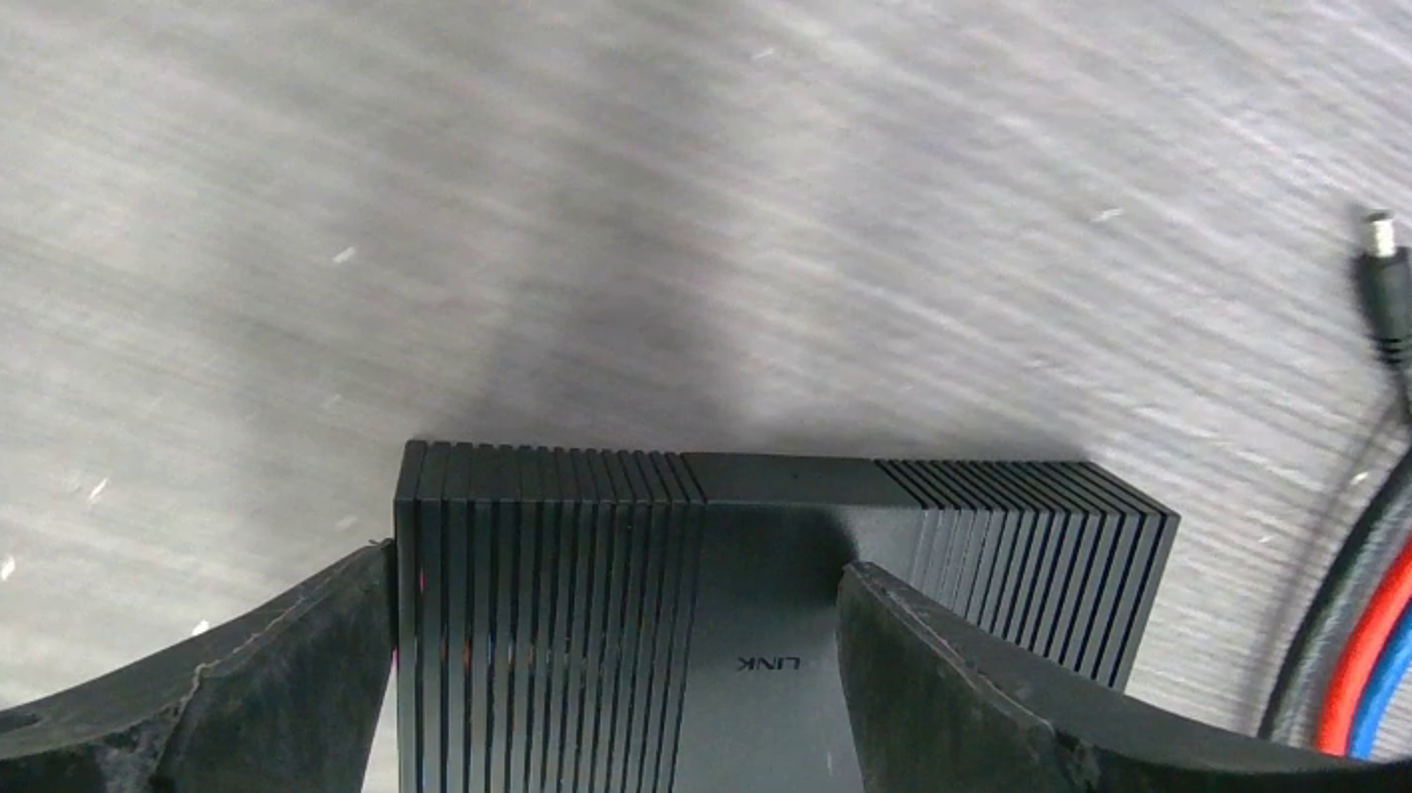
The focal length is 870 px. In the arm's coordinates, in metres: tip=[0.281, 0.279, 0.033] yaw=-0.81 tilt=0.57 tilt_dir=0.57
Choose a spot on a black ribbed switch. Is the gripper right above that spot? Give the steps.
Black ribbed switch: pixel (780, 638)
Where the gripper would land: (615, 578)
Offset right in the image ≈ 0.029 m
Offset up in the image ≈ -0.011 m
Image right, in the arm's axes = (cos(yaw), sin(yaw)) = (cos(-0.81), sin(-0.81)) = (0.689, -0.724)
Image up, in the arm's axes = (-sin(yaw), cos(yaw)) = (0.724, 0.689)
Move = offset right * image right + offset up * image up = 0.029 * (0.689, -0.724) + (-0.011) * (0.724, 0.689) = (0.012, -0.029) m
New position = tip + move = (0.281, 0.279) + (0.012, -0.029) = (0.293, 0.250) m
Length of the move = sqrt(0.012^2 + (-0.029)^2) = 0.031 m
Lined up (within 0.02 m)? 0.031 >= 0.02, so no
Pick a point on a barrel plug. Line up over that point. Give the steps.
Barrel plug: pixel (1385, 269)
Where the gripper would land: (615, 578)
Offset right in the image ≈ 0.157 m
Offset up in the image ≈ 0.051 m
Image right, in the arm's axes = (cos(yaw), sin(yaw)) = (cos(-0.81), sin(-0.81)) = (0.689, -0.724)
Image up, in the arm's axes = (-sin(yaw), cos(yaw)) = (0.724, 0.689)
Move = offset right * image right + offset up * image up = 0.157 * (0.689, -0.724) + 0.051 * (0.724, 0.689) = (0.145, -0.079) m
New position = tip + move = (0.281, 0.279) + (0.145, -0.079) = (0.426, 0.200) m
Length of the move = sqrt(0.145^2 + (-0.079)^2) = 0.165 m
Already lined up (within 0.02 m)? 0.165 >= 0.02, so no
